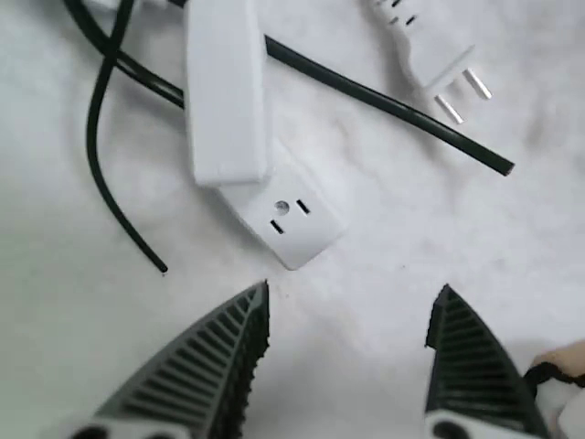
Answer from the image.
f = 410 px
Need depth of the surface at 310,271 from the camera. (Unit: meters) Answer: Approx. 0.182 meters
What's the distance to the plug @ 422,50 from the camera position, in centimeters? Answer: Approx. 13.8 centimeters
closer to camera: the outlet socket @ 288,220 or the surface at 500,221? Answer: The outlet socket @ 288,220
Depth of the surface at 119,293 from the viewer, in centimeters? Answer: Approx. 18.0 centimeters
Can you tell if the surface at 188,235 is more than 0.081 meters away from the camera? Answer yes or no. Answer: Yes
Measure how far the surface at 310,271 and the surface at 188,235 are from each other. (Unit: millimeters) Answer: Approx. 54 millimeters
